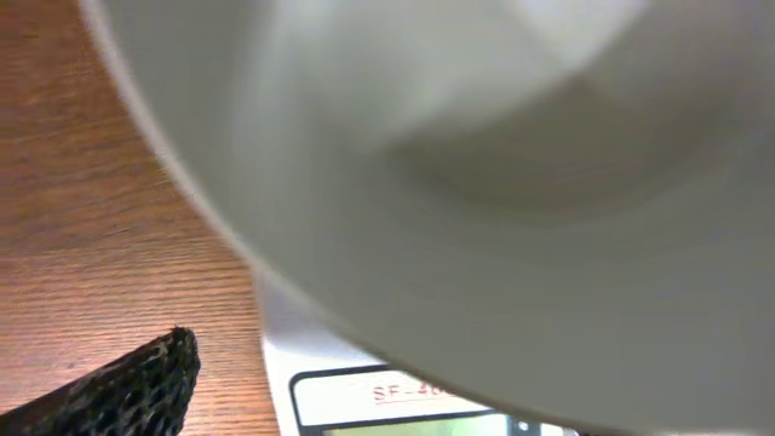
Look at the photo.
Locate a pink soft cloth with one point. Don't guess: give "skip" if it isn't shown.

skip

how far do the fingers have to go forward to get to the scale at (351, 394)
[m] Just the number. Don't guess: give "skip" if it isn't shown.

0.006

